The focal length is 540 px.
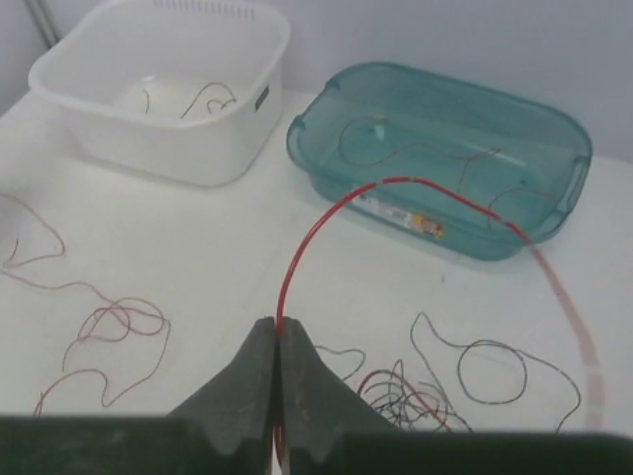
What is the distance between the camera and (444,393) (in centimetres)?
59.6

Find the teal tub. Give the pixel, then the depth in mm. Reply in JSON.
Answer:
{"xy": [444, 198], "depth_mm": 770}

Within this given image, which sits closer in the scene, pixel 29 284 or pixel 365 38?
pixel 29 284

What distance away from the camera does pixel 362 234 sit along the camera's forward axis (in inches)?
29.05

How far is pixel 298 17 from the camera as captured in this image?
828mm

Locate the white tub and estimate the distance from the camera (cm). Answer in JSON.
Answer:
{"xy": [166, 135], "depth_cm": 69.4}

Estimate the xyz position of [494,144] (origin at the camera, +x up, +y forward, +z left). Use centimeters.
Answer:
(13.4, 81.4, -25.7)

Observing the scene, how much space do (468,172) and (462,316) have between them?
0.239m

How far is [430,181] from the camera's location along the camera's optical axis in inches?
31.03

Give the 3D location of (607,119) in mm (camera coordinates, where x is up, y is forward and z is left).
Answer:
(160, 771, -394)

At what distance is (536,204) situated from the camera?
0.747 m

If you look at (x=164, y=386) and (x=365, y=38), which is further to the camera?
(x=365, y=38)

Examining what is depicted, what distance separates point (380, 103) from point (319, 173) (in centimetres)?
21.7

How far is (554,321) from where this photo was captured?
2.127ft

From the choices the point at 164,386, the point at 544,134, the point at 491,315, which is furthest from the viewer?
the point at 544,134

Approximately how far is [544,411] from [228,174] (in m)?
0.505

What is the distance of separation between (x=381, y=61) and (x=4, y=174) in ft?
2.025

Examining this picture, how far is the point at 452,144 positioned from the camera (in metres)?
0.834

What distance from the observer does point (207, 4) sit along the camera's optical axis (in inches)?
33.35
